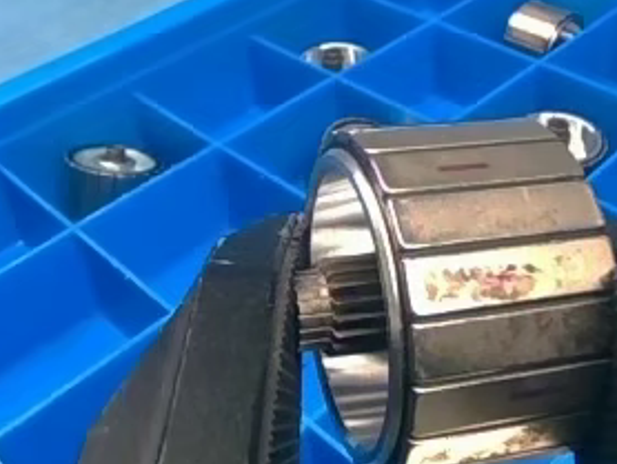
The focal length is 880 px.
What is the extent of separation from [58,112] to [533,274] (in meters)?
0.251

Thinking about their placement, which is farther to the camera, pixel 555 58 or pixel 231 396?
pixel 555 58

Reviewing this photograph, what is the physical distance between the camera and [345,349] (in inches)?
3.66

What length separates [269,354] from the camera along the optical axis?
71 mm

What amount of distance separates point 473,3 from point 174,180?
0.157 meters

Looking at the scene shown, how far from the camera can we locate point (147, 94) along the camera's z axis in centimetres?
32.2

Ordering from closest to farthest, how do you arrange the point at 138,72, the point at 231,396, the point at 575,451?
the point at 231,396 < the point at 575,451 < the point at 138,72

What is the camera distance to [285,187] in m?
0.275

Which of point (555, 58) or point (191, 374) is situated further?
point (555, 58)

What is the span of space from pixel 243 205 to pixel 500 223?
0.724ft

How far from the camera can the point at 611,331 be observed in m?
0.080

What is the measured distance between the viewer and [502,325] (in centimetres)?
7.8

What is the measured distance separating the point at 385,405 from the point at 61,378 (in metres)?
0.194

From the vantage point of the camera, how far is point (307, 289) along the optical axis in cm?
9.2

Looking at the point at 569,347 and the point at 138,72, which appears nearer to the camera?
the point at 569,347

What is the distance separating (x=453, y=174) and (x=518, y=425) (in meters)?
0.024

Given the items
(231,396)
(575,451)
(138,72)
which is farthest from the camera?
(138,72)

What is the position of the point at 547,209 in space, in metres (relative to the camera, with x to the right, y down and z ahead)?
(0.022, -0.002, 0.082)

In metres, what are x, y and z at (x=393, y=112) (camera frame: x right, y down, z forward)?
(0.030, -0.042, 0.309)

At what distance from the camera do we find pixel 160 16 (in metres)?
0.327

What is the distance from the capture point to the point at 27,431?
0.216m

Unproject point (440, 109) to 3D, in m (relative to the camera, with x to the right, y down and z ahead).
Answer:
(0.053, -0.049, 0.349)

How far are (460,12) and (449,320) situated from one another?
299 mm
